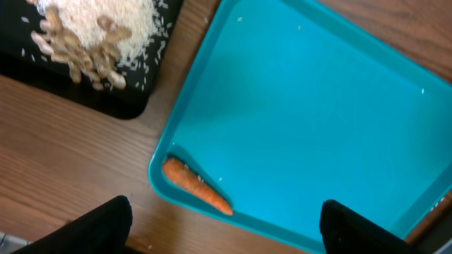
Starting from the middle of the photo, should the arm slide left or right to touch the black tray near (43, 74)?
left
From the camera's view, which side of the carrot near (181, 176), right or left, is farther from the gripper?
left
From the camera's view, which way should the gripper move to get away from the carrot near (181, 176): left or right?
right
